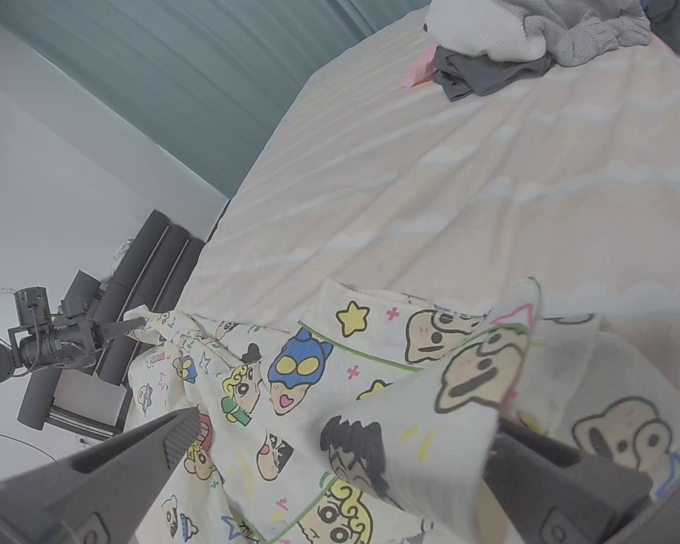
In the actual world, the spot at <305, 285> is how far from the spot at <78, 197>?
roughly 2044 mm
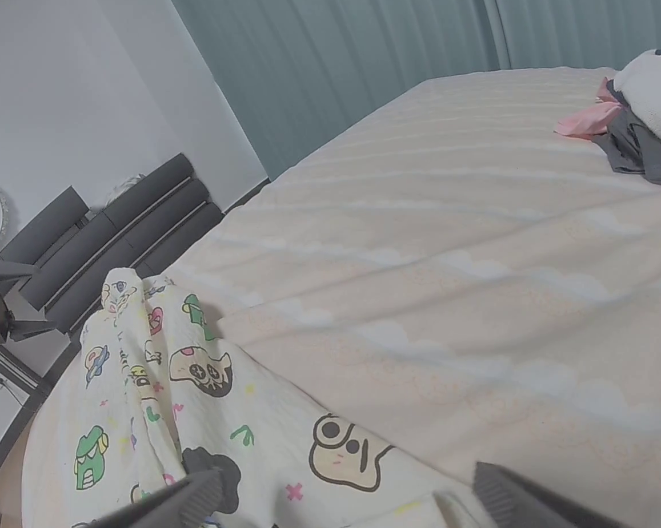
In the actual world, the spot at <184, 88> is how far from the spot at <203, 117>?
roughly 222 mm
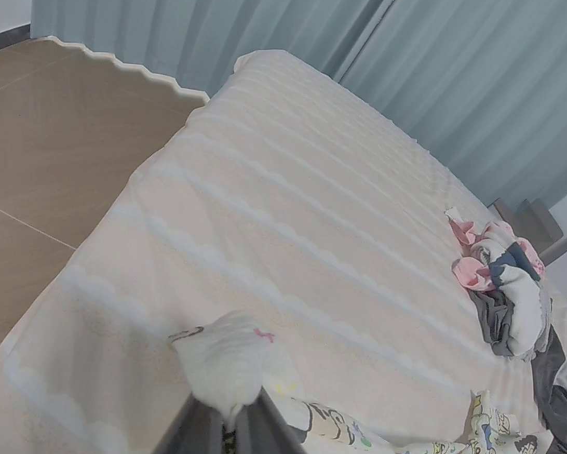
In the actual world, the spot at <204, 52> is how far from the spot at <161, 133>?
roughly 516 mm
